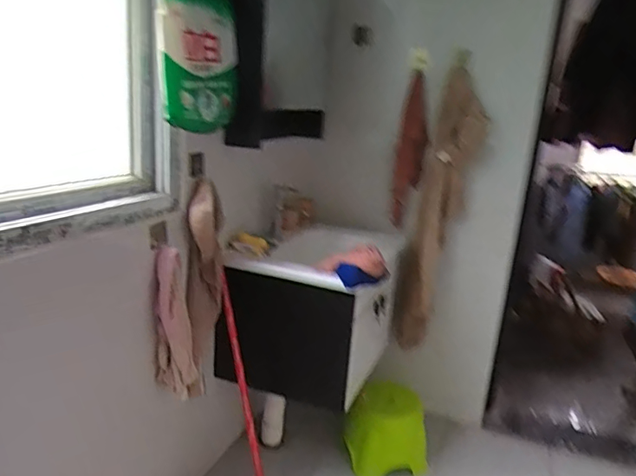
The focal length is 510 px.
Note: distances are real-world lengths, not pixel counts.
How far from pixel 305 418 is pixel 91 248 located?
992 mm

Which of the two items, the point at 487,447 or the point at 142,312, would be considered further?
the point at 487,447

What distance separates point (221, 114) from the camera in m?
1.374

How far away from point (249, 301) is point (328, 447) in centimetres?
61.1

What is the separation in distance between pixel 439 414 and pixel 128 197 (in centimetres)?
148.7

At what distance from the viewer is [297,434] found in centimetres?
176.5

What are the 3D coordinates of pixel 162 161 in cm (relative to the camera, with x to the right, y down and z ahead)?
(-41.1, -20.3, 134.0)

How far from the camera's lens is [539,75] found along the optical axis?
1.713 meters

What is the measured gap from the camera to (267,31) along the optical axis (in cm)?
145.6

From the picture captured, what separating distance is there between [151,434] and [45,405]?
31.6 cm

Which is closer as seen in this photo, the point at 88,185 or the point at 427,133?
the point at 88,185

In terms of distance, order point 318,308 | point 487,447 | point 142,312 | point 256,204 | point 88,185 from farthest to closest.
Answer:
1. point 487,447
2. point 256,204
3. point 318,308
4. point 142,312
5. point 88,185

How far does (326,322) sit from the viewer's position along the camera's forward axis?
1.583 metres

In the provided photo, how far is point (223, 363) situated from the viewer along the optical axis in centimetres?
161.1

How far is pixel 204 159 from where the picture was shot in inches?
57.41

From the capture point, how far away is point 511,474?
1.798 meters

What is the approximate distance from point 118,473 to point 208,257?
2.269 ft

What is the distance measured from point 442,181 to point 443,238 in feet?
0.711

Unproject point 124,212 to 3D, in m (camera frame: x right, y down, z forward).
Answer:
(-0.451, -0.060, 1.180)

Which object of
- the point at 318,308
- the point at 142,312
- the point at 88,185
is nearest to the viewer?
the point at 88,185

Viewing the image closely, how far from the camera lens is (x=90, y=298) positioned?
3.983 ft

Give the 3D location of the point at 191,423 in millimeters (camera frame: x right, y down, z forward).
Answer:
(-362, 534, 1457)

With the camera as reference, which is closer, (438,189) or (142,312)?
(142,312)
